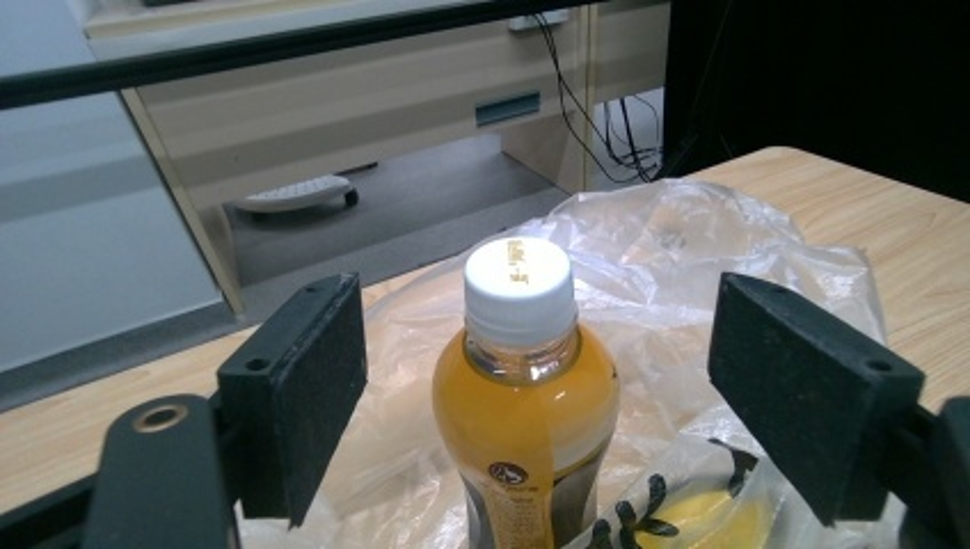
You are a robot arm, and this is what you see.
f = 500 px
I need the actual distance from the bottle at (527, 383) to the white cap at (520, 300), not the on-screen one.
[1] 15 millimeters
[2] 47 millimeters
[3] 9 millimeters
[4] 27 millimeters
4
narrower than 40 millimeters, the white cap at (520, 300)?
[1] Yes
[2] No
1
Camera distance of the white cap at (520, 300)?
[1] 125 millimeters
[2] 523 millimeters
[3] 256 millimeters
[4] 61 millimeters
1
